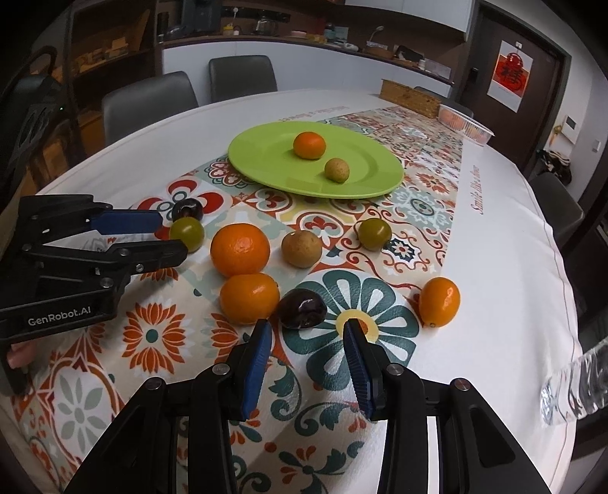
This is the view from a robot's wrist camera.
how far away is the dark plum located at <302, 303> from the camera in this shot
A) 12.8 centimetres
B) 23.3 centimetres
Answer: A)
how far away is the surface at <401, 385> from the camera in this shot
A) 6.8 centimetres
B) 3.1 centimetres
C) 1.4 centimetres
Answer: A)
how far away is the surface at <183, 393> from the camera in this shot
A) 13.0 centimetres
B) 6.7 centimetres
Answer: B)
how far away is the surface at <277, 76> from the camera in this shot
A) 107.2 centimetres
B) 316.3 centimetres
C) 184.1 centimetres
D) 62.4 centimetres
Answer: A)
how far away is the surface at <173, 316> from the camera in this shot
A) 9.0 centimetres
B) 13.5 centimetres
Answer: B)
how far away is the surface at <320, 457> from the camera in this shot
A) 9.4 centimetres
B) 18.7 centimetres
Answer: A)
